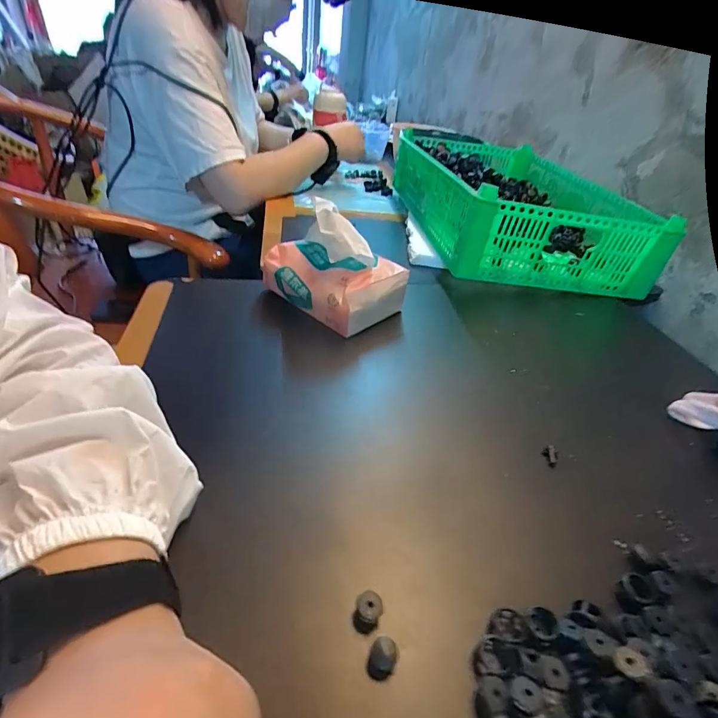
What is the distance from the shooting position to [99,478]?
197 millimetres

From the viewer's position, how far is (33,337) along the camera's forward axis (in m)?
0.237

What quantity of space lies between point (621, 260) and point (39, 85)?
2661mm

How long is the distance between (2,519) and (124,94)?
775 mm

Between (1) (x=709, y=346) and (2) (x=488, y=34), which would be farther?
(2) (x=488, y=34)

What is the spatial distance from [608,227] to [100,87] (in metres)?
0.850

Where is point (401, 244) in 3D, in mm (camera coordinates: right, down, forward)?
(72, -196, 701)

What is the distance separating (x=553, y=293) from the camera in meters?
0.551

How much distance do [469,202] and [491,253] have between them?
6.9 cm

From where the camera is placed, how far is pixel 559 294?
1.810 ft

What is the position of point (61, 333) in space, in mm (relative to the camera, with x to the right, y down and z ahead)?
(-180, -15, 249)

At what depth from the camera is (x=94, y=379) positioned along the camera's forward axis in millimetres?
231

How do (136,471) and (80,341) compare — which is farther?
(80,341)

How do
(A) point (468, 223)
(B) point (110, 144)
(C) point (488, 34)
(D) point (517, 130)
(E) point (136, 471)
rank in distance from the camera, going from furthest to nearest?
(C) point (488, 34) > (D) point (517, 130) > (B) point (110, 144) > (A) point (468, 223) > (E) point (136, 471)

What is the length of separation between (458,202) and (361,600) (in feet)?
1.596

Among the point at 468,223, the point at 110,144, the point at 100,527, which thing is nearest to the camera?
the point at 100,527

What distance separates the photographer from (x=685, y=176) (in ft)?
1.930

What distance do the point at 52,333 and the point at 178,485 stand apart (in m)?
0.120

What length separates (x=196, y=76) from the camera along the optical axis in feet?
2.162

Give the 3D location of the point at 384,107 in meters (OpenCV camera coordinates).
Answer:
(0.121, -1.194, 1.954)

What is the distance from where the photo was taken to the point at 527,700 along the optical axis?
17.4cm

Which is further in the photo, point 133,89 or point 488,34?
point 488,34

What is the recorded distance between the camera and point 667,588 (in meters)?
0.230
